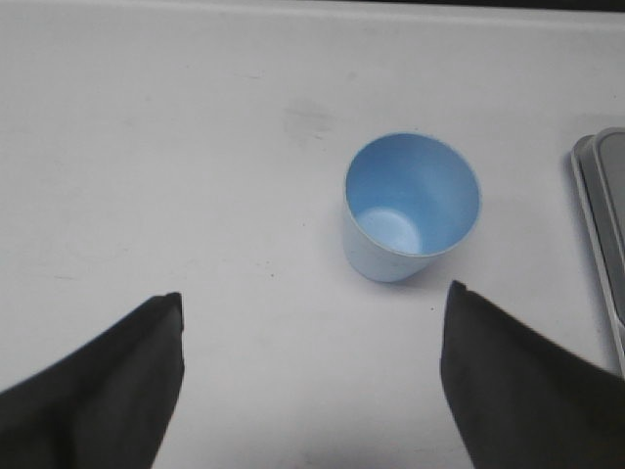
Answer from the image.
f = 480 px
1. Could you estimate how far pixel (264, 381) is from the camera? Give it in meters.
0.292 m.
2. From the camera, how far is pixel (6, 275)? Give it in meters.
0.307 m.
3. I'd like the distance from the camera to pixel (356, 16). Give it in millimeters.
415 mm.
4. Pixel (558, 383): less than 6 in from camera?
Yes.
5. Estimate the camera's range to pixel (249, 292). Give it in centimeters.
31.3 cm.
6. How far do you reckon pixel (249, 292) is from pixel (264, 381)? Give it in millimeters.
56 mm.
